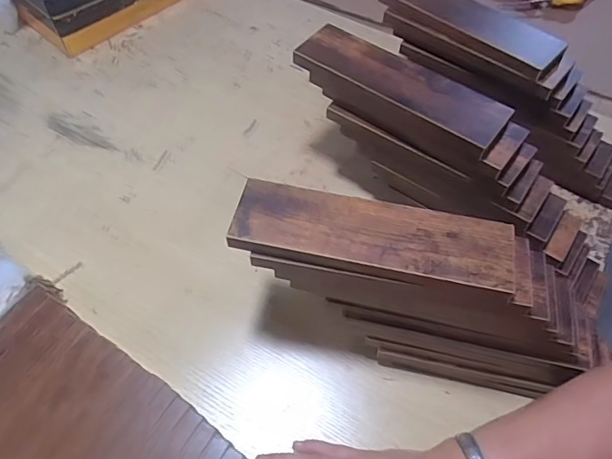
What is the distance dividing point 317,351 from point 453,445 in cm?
15.8

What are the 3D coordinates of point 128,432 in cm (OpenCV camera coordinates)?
(-14.5, 16.6, 38.5)

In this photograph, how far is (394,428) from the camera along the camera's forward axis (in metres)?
0.440

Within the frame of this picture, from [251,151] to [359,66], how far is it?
217mm

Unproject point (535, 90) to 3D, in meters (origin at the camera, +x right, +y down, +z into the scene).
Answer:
(0.248, -0.150, 0.509)

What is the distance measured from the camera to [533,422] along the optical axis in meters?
0.363

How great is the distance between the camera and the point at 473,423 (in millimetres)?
442

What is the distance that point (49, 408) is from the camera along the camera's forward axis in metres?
0.390

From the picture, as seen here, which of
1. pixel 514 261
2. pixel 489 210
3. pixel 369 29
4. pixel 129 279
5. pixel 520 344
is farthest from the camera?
pixel 369 29

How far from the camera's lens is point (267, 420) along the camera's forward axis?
44.6 centimetres

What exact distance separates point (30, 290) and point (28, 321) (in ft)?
0.129

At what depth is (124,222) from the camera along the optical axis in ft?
1.858

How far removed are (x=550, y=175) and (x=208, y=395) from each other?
1.530 ft

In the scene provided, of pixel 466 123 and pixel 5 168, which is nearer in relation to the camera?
pixel 466 123

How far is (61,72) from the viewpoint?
0.719 metres

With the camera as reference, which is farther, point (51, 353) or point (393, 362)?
point (393, 362)

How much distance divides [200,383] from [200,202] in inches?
8.73

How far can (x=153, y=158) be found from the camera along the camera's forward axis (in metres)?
0.629

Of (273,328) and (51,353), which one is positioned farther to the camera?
(273,328)

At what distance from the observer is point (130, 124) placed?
2.184 feet

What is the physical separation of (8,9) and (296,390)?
719 millimetres

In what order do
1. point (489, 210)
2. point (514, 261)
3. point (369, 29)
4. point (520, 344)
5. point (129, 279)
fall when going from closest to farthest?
point (514, 261)
point (520, 344)
point (489, 210)
point (129, 279)
point (369, 29)

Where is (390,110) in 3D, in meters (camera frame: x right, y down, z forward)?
(0.082, -0.115, 0.455)
